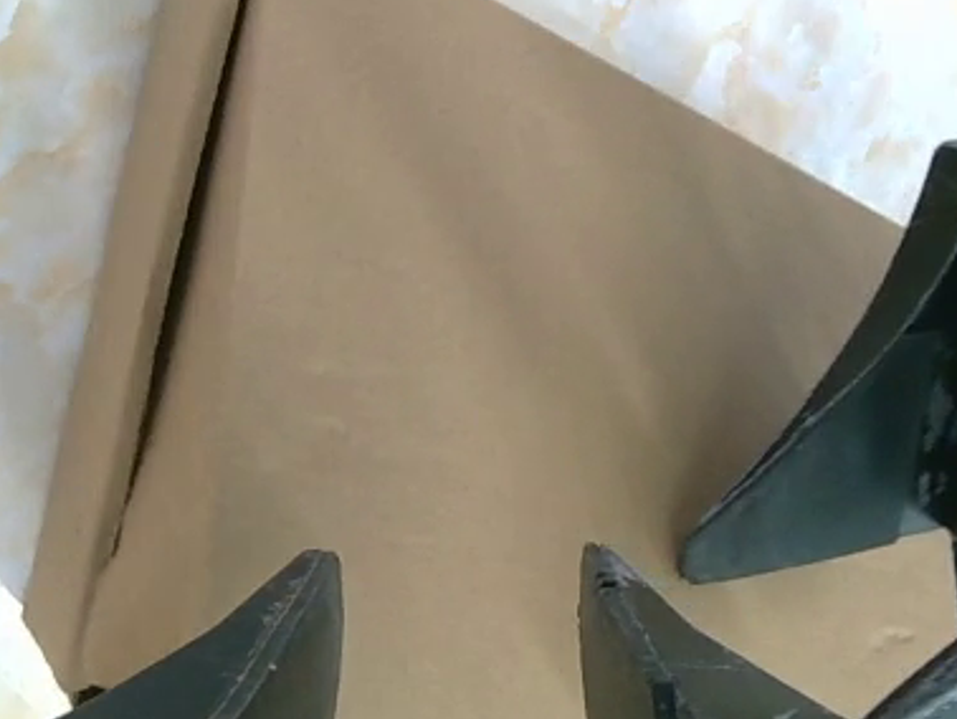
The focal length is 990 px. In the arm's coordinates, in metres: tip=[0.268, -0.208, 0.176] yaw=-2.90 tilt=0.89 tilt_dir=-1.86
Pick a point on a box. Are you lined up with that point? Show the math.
Box: pixel (451, 312)
Going straight down, the gripper lands at: (327, 519)
Gap right in the image ≈ 0.038 m
Gap up in the image ≈ 0.039 m
Image right, in the arm's axes = (cos(yaw), sin(yaw)) = (cos(-2.90), sin(-2.90)) = (-0.971, -0.239)
Image up, in the arm's axes = (-sin(yaw), cos(yaw)) = (0.239, -0.971)
Move = gap right × image right + gap up × image up = 0.038 × (-0.971, -0.239) + 0.039 × (0.239, -0.971) = (-0.028, -0.047) m
New position = tip + move = (0.268, -0.208) + (-0.028, -0.047) = (0.240, -0.255) m
Distance to move = √((-0.028)² + (-0.047)²) = 0.055 m
Lined up (within 0.02 m)? 0.055 ≥ 0.02, so no
